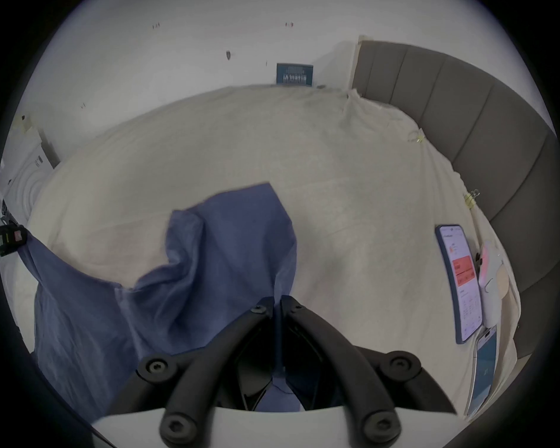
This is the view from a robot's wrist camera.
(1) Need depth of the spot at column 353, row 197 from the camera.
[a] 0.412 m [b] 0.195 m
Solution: [b] 0.195 m
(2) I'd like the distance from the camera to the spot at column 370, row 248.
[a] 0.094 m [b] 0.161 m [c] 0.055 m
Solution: [b] 0.161 m
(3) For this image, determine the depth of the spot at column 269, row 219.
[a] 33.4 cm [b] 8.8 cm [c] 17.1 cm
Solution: [c] 17.1 cm
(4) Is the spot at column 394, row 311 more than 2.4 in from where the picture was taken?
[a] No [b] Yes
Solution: [b] Yes
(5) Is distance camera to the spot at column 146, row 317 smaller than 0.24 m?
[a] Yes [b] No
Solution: [a] Yes
